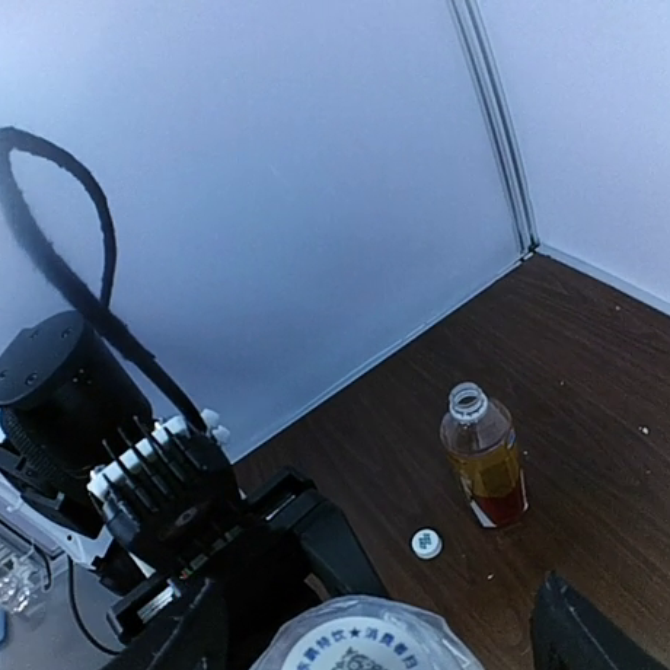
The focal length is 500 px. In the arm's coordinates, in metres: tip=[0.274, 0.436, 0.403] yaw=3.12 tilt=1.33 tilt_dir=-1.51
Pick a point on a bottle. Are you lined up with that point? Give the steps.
Bottle: at (478, 436)
Spot straight below the gripper: (422, 652)
Gap right in the picture ≈ 0.012 m
Gap up in the picture ≈ 0.229 m
Picture right, in the arm's axes = (cos(yaw), sin(yaw)) = (cos(3.12), sin(3.12)) = (-1.000, 0.022)
Picture up, in the arm's axes = (-sin(yaw), cos(yaw)) = (-0.022, -1.000)
Move = gap right × picture right + gap up × picture up = 0.012 × (-1.000, 0.022) + 0.229 × (-0.022, -1.000) = (-0.017, -0.229) m
Goal = tip + move = (0.274, 0.436) + (-0.017, -0.229) = (0.257, 0.207) m
Length of the move = √((-0.017)² + (-0.229)²) = 0.230 m
Lined up (within 0.02 m)? 0.230 ≥ 0.02, so no
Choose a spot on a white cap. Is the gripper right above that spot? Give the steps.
White cap: at (427, 542)
Spot straight below the gripper: (422, 652)
Gap right in the picture ≈ -0.071 m
Gap up in the picture ≈ 0.223 m
Picture right, in the arm's axes = (cos(yaw), sin(yaw)) = (cos(3.12), sin(3.12)) = (-1.000, 0.022)
Picture up, in the arm's axes = (-sin(yaw), cos(yaw)) = (-0.022, -1.000)
Move = gap right × picture right + gap up × picture up = -0.071 × (-1.000, 0.022) + 0.223 × (-0.022, -1.000) = (0.066, -0.225) m
Goal = tip + move = (0.274, 0.436) + (0.066, -0.225) = (0.340, 0.211) m
Length of the move = √(0.066² + (-0.225)²) = 0.234 m
Lined up (within 0.02 m)? 0.234 ≥ 0.02, so no
